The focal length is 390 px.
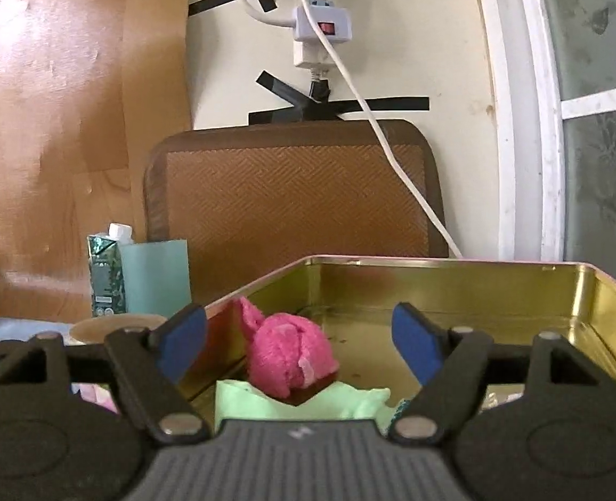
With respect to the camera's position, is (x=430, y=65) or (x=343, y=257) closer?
(x=343, y=257)

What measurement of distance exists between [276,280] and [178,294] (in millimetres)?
125

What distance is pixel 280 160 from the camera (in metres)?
0.44

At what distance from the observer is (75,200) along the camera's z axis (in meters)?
0.46

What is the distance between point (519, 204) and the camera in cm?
46.0

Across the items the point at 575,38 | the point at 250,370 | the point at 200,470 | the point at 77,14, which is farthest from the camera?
the point at 77,14

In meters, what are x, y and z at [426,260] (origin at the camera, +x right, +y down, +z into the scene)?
(0.117, 0.011, 0.379)

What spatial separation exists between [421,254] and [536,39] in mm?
322

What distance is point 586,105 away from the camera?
345mm

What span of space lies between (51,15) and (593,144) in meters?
0.72

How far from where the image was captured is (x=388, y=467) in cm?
5.0

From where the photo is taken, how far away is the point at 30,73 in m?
0.41

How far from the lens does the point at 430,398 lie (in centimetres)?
6.7

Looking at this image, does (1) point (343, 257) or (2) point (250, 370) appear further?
(1) point (343, 257)

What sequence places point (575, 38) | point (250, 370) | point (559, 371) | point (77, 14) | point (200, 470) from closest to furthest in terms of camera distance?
point (200, 470) → point (559, 371) → point (250, 370) → point (575, 38) → point (77, 14)

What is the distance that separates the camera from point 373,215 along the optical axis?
455 mm

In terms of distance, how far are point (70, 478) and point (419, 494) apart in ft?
0.16

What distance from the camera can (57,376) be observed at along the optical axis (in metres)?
0.07

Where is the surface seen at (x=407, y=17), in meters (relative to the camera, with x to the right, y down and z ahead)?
(0.136, -0.307, 0.450)

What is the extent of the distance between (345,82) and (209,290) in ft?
0.99

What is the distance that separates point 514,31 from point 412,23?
0.466 ft

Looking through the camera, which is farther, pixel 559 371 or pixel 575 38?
pixel 575 38

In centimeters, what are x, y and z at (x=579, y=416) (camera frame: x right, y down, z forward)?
(4.8, 3.1, 5.3)
